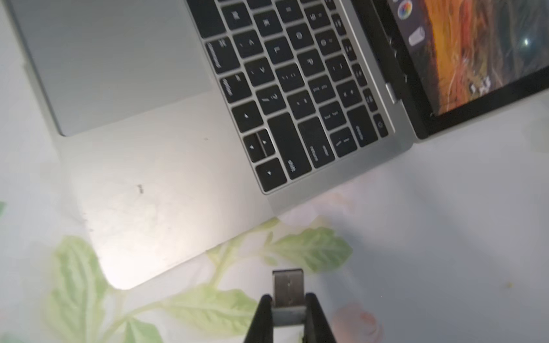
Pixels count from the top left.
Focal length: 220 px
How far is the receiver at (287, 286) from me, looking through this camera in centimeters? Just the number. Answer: 8.9
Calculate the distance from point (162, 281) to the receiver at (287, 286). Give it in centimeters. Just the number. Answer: 8.6
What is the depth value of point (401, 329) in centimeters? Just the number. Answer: 15.5
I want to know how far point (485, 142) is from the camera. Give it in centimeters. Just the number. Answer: 19.2
